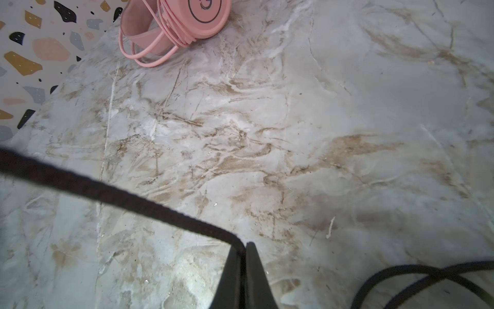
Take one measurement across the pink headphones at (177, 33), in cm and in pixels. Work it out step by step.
Physical size ≈ 17.3 cm
Opposite edges: (118, 33), (216, 33)
Size in pixels = 216 − 118 = 98 px
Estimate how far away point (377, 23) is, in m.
0.21
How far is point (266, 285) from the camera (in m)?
0.07
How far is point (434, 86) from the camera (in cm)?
16.2
